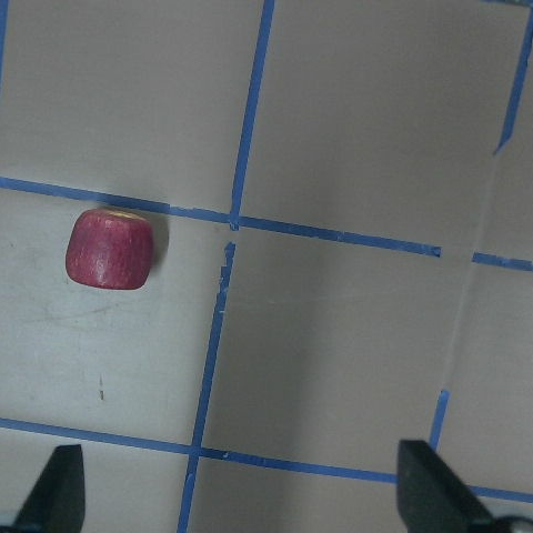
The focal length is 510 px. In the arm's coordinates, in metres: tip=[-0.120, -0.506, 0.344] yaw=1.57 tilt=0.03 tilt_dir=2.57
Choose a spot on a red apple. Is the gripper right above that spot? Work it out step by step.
Red apple: at (110, 249)
Spot straight below the gripper: (207, 296)
Gap right in the picture ~ -0.081 m
Gap up in the picture ~ 0.051 m
Picture right, in the arm's axes = (cos(yaw), sin(yaw)) = (cos(1.57), sin(1.57)) = (0.001, 1.000)
Picture up, in the arm's axes = (-sin(yaw), cos(yaw)) = (-1.000, 0.001)
Move = gap right * picture right + gap up * picture up = -0.081 * (0.001, 1.000) + 0.051 * (-1.000, 0.001) = (-0.051, -0.081) m
Target = tip + move = (-0.120, -0.506) + (-0.051, -0.081) = (-0.171, -0.587) m
Distance to move = sqrt((-0.051)**2 + (-0.081)**2) = 0.096 m
Lined up (within 0.02 m)? 0.096 >= 0.02, so no
